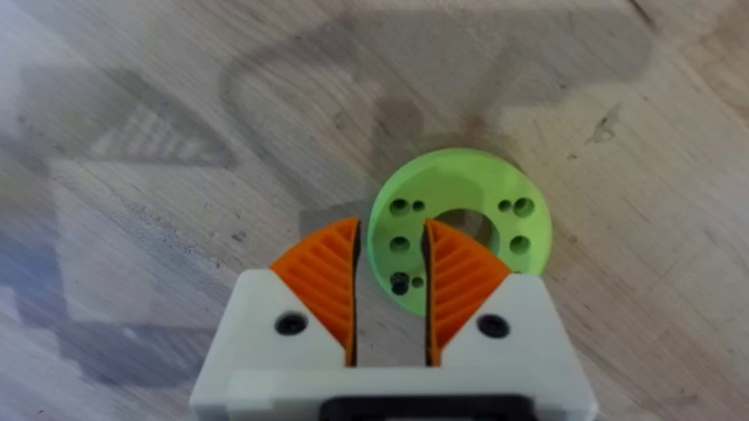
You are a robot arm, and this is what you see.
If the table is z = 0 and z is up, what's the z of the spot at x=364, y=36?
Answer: Roughly 0.0 cm
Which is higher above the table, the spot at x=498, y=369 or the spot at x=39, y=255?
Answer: The spot at x=498, y=369
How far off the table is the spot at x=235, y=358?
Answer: Roughly 12.2 cm
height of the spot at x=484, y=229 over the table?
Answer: Roughly 3.3 cm
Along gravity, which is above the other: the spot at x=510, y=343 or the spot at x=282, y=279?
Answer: The spot at x=510, y=343
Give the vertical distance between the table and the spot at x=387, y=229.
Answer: Roughly 4.6 cm
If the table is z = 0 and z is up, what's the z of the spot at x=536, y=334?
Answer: Roughly 11.5 cm
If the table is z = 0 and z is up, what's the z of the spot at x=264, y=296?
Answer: Roughly 10.1 cm
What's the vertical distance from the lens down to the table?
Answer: Roughly 20.5 cm
